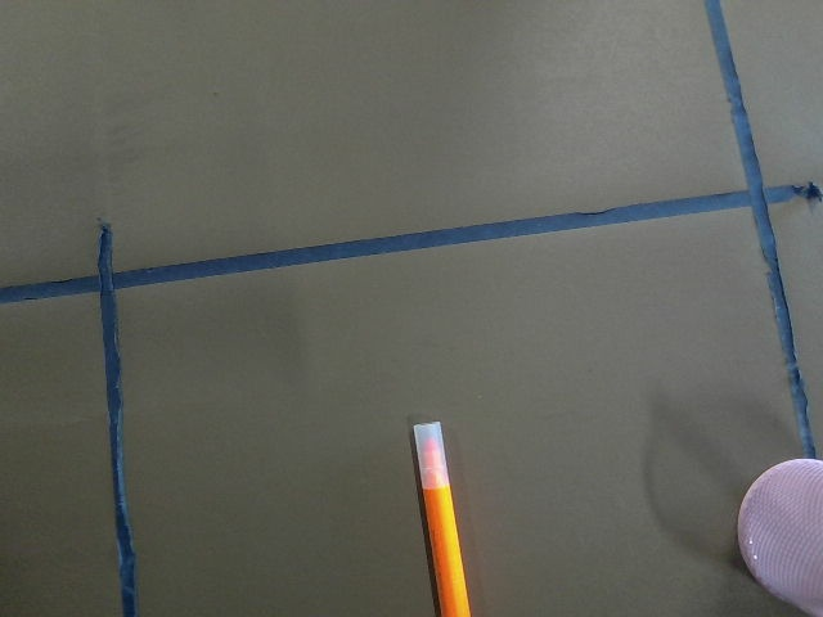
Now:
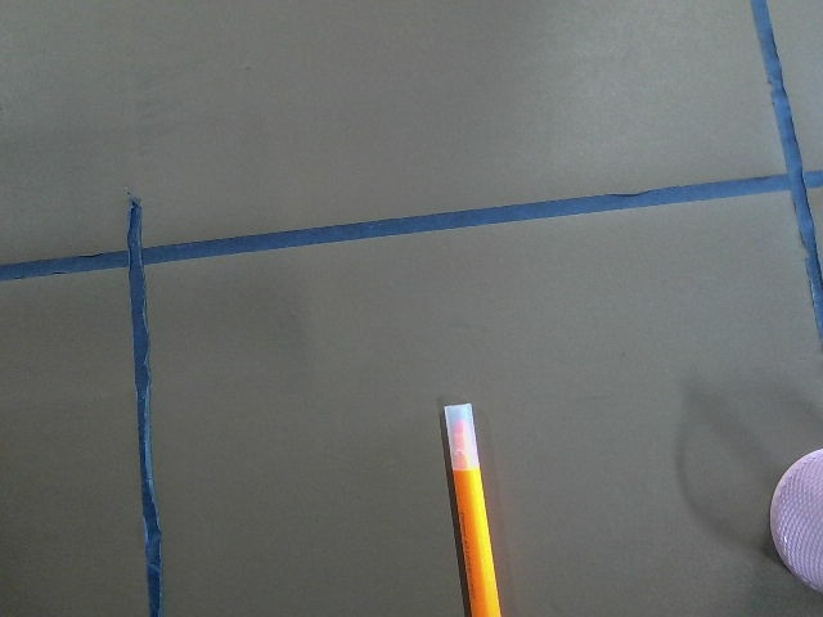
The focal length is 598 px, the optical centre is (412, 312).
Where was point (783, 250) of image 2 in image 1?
[745, 264]
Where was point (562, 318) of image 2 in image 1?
[529, 335]
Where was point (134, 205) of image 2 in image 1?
[104, 230]
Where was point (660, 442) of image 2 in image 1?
[627, 457]
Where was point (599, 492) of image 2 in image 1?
[568, 508]
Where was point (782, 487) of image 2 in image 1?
[748, 500]
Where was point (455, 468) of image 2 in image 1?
[425, 487]
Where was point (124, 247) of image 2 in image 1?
[94, 272]
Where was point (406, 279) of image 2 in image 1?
[375, 299]
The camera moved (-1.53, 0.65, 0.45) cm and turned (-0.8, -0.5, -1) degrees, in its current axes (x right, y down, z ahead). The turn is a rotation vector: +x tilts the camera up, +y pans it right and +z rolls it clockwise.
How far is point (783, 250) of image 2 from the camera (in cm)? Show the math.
In image 1: (745, 264)
Lens distortion: small
With the camera's turn undone = (745, 264) rotated by (0.8, 0.5, 1) degrees = (753, 261)
Parallax in x = 753 - 783 = -30 px
Pixels from centre = 753 - 412 = 341 px
Depth = (focal length * move right - pixels from centre * move ahead) / parallax = (598 * (-1.53) - 341 * 0.45) / (-30) = (-914.94 - 153.45) / (-30) = -1068.39 / (-30) = 35.6 cm
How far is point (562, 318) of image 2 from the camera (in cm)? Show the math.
In image 1: (529, 335)
Lens distortion: small
With the camera's turn undone = (529, 335) rotated by (0.8, 0.5, 1) degrees = (534, 329)
Parallax in x = 534 - 562 = -28 px
Pixels from centre = 534 - 412 = 122 px
Depth = (focal length * move right - pixels from centre * move ahead) / parallax = (598 * (-1.53) - 122 * 0.45) / (-28) = (-914.94 - 54.9) / (-28) = -969.84 / (-28) = 34.6 cm
